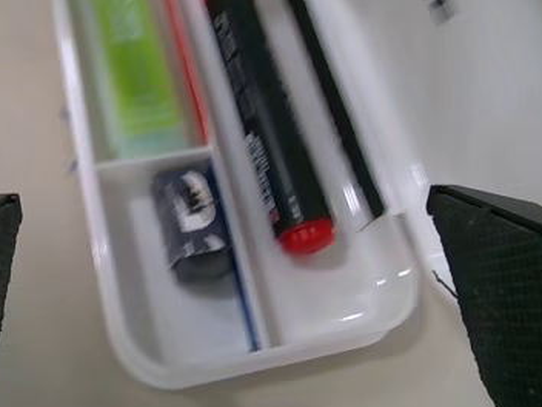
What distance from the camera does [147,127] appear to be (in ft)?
0.592

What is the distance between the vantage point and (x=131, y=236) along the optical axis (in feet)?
0.568

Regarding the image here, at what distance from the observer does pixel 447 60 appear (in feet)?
0.528

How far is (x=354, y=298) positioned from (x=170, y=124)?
75mm

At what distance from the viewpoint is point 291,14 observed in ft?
0.710

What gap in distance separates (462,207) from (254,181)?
98mm

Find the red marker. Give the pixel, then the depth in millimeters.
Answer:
(257, 90), 188 millimeters

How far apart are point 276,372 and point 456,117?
0.083 m

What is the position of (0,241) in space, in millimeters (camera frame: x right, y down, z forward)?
(-41, 6, 89)

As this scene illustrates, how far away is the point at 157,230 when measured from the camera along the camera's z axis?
0.579 ft

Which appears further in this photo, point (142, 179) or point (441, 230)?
point (142, 179)

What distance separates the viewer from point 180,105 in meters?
0.189

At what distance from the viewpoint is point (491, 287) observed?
90 millimetres

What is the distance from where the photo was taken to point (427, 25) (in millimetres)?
166

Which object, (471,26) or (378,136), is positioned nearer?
(471,26)

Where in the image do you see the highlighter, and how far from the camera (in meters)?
[114,19], 0.189 meters

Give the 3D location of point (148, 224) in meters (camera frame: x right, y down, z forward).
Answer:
(-0.036, 0.006, 0.176)
